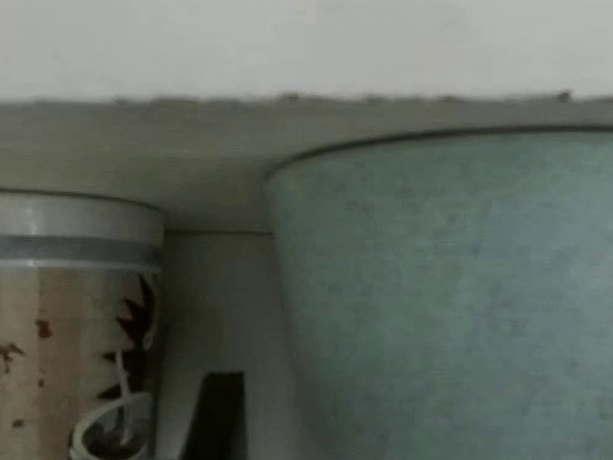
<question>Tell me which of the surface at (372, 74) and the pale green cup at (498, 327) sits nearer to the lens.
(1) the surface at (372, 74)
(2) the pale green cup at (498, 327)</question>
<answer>(1)</answer>
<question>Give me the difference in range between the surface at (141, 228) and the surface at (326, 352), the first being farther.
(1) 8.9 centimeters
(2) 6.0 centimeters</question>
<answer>(2)</answer>
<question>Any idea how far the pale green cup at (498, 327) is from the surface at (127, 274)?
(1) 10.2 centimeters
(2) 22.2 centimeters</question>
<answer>(1)</answer>
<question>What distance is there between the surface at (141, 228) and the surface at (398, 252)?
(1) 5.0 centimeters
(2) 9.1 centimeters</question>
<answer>(2)</answer>
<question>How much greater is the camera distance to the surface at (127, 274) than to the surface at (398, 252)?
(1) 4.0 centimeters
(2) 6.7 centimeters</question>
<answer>(2)</answer>
